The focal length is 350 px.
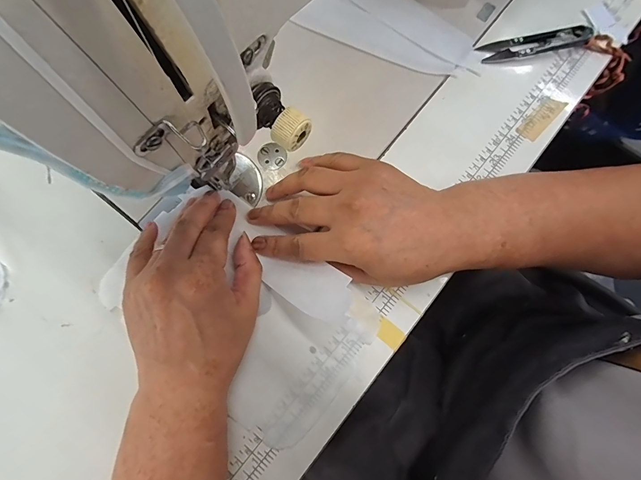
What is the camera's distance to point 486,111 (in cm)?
31.3

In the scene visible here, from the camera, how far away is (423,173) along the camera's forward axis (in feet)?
0.986

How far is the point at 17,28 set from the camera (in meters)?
0.093

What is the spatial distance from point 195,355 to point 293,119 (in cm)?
15.5

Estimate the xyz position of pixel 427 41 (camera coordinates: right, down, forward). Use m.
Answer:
(0.100, -0.183, 0.324)

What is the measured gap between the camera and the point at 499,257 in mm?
241

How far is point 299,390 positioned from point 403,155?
0.689 ft

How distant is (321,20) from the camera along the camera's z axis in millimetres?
331

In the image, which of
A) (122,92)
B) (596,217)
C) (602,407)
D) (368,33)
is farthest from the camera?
(368,33)

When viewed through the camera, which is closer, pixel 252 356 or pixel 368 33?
pixel 252 356

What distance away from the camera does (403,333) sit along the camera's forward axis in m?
0.272

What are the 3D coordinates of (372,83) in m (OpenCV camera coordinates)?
(0.051, -0.148, 0.336)

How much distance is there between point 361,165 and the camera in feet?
0.847

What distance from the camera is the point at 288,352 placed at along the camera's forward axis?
27.2 cm

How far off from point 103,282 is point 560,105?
41.6 centimetres

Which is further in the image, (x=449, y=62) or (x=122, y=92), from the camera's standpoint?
(x=449, y=62)

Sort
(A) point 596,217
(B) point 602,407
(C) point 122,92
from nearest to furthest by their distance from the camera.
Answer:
1. (C) point 122,92
2. (B) point 602,407
3. (A) point 596,217

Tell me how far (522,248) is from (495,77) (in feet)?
0.559

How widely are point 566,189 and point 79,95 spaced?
285 millimetres

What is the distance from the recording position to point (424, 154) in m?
0.305

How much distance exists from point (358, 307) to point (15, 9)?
23.9cm

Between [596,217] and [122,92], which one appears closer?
[122,92]

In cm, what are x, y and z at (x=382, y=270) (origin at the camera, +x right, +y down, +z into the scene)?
(4.3, 2.1, 24.0)
